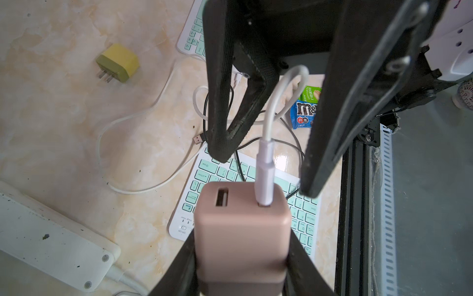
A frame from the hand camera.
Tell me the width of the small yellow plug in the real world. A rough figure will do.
roughly 6 centimeters
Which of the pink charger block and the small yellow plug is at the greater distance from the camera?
the small yellow plug
